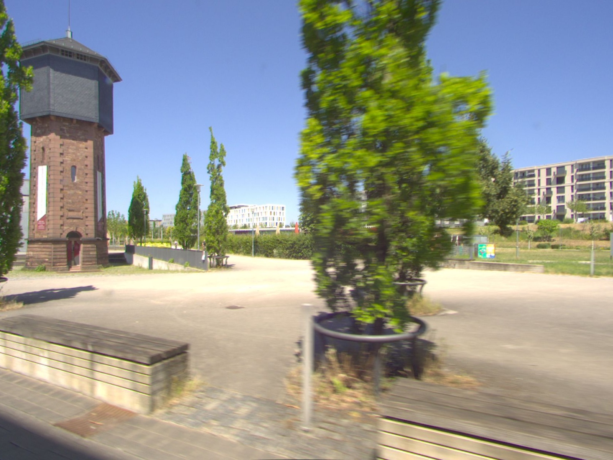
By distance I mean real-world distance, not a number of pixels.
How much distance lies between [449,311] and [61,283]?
41.8 ft

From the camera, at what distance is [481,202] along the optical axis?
3452 millimetres

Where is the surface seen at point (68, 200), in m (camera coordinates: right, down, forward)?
(-19.81, -2.36, 30.84)

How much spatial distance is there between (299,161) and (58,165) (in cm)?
3385

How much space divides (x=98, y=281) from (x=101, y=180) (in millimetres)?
23580

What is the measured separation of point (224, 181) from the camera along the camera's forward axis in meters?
20.3

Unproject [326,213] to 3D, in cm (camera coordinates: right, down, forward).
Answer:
(20, -16, 391)

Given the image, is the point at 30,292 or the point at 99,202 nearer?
the point at 30,292

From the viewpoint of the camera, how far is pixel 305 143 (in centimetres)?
364

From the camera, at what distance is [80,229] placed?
31254mm

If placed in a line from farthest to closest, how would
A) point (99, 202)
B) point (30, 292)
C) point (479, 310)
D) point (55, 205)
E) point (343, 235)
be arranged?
1. point (99, 202)
2. point (55, 205)
3. point (30, 292)
4. point (479, 310)
5. point (343, 235)

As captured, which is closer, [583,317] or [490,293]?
[583,317]

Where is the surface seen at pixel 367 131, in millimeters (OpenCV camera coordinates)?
(518, -803, 3228)

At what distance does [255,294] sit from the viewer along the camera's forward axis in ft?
37.0

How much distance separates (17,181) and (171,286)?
5650 mm

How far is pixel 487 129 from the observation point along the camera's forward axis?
158 inches

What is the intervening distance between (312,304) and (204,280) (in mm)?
6707

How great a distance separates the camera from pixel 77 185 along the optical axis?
31328mm

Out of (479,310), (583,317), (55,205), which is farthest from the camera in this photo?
(55,205)

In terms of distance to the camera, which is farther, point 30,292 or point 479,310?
point 30,292

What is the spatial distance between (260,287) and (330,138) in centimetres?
970

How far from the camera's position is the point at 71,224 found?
30.9 metres

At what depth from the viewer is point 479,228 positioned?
364 centimetres
